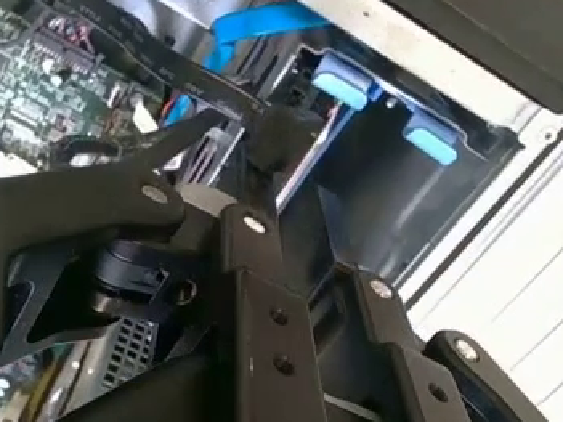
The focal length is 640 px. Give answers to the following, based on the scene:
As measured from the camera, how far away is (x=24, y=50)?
315 millimetres

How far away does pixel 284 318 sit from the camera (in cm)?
9.5

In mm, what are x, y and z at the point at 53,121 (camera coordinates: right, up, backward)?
(-121, 48, -332)

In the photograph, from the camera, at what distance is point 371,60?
185 mm

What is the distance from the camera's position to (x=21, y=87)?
1.064 ft

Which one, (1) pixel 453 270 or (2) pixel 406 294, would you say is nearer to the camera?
(2) pixel 406 294

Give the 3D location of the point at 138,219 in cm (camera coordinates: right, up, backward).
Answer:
(-2.4, -0.1, -10.5)

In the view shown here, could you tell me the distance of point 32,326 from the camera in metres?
0.095

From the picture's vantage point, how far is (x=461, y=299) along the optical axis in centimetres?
41.2

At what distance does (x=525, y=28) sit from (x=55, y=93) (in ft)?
0.795

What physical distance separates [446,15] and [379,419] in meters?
0.108

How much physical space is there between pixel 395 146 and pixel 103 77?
154 mm

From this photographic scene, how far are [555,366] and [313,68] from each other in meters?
0.343

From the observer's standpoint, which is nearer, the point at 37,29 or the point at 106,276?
the point at 106,276

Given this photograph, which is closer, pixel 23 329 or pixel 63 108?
pixel 23 329

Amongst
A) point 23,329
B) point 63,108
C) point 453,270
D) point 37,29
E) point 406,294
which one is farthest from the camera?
point 453,270

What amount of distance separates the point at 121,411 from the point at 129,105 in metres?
0.273

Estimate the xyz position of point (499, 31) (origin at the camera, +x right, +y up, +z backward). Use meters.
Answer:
(0.055, 0.045, -0.162)

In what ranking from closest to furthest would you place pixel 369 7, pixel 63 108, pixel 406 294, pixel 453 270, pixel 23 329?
pixel 23 329 → pixel 369 7 → pixel 406 294 → pixel 63 108 → pixel 453 270

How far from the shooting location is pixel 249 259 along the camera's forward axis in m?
0.112

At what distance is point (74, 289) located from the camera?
0.338ft

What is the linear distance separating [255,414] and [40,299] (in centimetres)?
4.0

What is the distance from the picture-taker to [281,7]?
0.174 meters
